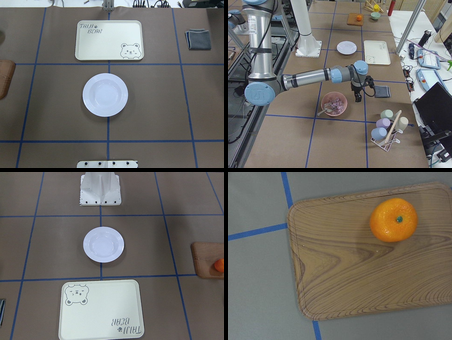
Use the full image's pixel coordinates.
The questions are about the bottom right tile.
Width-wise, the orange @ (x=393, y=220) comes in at 7.3 centimetres.
